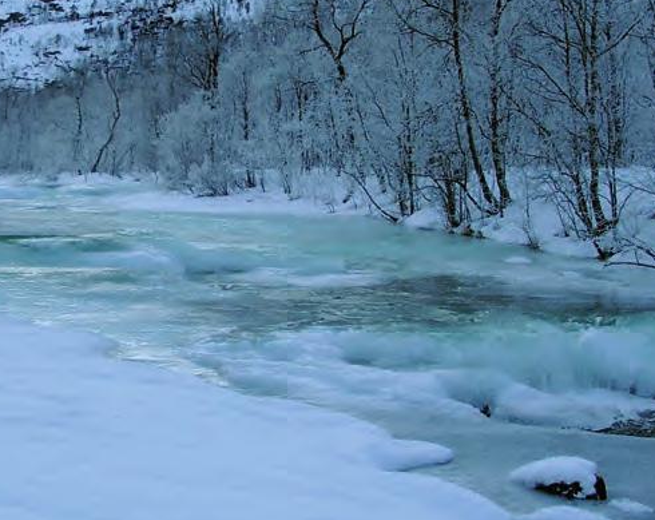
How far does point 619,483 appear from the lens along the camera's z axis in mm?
6594

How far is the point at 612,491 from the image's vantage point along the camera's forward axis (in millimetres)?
6387

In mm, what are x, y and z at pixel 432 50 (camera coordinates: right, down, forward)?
(3272, -6592, 25320)

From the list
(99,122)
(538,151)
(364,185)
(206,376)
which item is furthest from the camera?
(99,122)

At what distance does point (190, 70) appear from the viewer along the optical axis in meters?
55.9

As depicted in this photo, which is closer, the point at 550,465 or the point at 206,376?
the point at 550,465

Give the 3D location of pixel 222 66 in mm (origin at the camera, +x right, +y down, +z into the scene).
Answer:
(-6437, -11864, 48597)

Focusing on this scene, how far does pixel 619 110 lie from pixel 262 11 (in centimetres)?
4385

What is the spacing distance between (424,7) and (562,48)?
662cm

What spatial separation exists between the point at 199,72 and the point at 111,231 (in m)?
30.3

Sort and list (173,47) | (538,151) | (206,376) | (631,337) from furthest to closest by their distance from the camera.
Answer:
(173,47)
(538,151)
(631,337)
(206,376)

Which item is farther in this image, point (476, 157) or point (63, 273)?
point (476, 157)

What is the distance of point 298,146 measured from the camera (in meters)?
36.9

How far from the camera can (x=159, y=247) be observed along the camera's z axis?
20.5 metres

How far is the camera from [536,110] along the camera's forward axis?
2250 cm

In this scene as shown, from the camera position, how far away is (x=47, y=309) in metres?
11.7

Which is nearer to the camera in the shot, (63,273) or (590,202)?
(63,273)

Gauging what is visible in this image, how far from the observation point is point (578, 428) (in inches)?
322

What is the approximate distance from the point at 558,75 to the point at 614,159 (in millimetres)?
4250

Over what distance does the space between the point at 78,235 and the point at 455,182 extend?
1153 cm

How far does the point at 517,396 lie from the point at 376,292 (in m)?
6.13

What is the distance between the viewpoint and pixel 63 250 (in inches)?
776

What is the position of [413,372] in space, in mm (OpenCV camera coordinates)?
(937, 1225, 9355)
